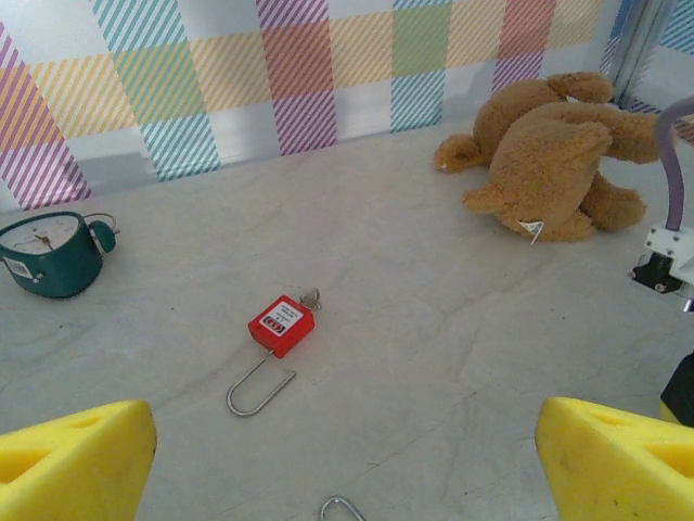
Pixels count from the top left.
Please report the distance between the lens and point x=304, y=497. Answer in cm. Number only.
28.6
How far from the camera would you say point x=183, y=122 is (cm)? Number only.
55.5
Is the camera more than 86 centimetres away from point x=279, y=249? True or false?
false
